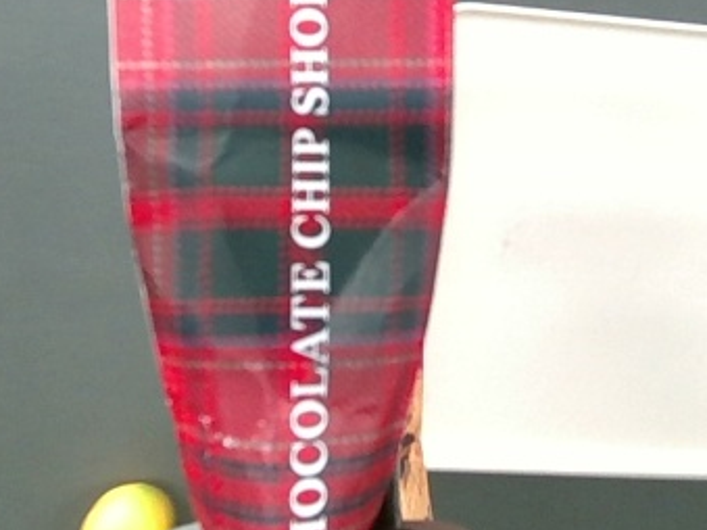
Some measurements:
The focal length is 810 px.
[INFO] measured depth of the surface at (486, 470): 49.9 cm
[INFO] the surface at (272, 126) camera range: 7.3 cm
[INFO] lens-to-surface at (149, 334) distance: 46.3 cm
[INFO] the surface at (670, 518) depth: 51.5 cm
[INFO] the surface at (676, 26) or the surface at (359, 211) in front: The surface at (359, 211)
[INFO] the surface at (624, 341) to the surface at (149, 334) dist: 27.9 cm
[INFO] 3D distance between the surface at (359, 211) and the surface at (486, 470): 45.0 cm
